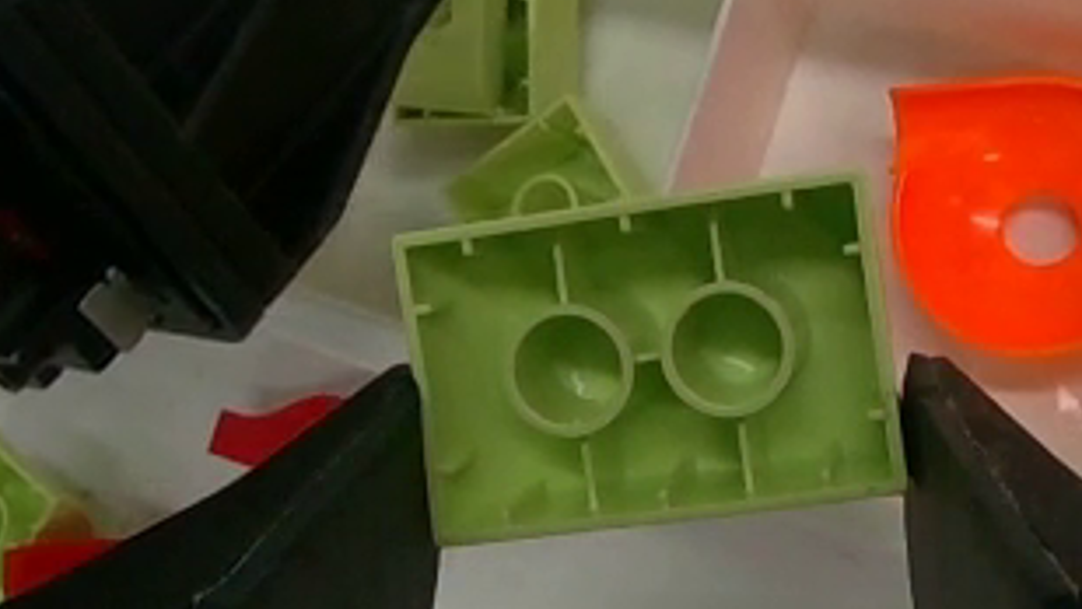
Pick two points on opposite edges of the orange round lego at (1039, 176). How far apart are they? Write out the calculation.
Real size ≈ 4.6 cm
Edge pixels: (1039, 78), (1039, 355)
Size in pixels = 355 − 78 = 277 px
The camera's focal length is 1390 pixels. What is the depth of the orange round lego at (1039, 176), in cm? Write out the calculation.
Depth = focal length × real size / size in pixels = 1390 × 4.6 / 277 = 23.1 cm
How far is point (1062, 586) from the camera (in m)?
0.085
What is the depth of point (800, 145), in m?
0.265
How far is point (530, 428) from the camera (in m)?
0.137
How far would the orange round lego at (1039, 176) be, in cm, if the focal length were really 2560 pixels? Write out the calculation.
Depth = focal length × real size / size in pixels = 2560 × 4.6 / 277 = 42.5 cm
